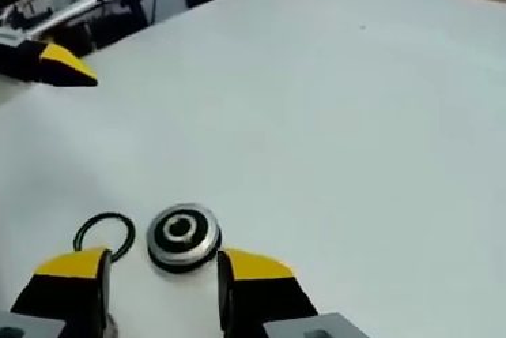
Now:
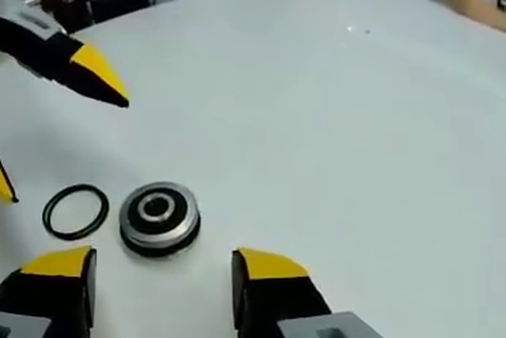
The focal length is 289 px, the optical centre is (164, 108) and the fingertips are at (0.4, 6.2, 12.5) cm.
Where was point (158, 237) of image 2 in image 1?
[183, 255]
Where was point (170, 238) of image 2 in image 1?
[194, 255]
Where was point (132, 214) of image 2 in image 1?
[158, 236]
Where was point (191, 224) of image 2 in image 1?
[212, 240]
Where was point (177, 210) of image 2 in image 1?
[199, 229]
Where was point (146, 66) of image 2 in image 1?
[148, 83]
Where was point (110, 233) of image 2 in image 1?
[139, 254]
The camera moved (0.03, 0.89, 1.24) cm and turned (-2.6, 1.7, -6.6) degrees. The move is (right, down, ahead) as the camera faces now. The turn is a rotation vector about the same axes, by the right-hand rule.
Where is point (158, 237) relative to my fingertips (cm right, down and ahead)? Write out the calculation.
In image 1: (183, 255)
Lens distortion: too large to triangulate
Estimated depth: about 13.1 cm
Right of the camera: about -0.3 cm
Down from the camera: about 6.3 cm
From the fingertips = (right, down, depth) - fingertips = (-0.3, 6.3, 13.1) - (0.4, 6.2, 12.5) = (-0.7, 0.1, 0.6) cm
Between the fingers? maybe
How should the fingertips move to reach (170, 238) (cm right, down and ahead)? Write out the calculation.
In image 1: (194, 255)
Lens distortion: too large to triangulate
Estimated depth: about 13.0 cm
Right of the camera: about 0.3 cm
Down from the camera: about 6.3 cm
From the fingertips = (right, down, depth) - fingertips = (0.3, 6.3, 13.0) - (0.4, 6.2, 12.5) = (-0.1, 0.1, 0.5) cm
Between the fingers? yes
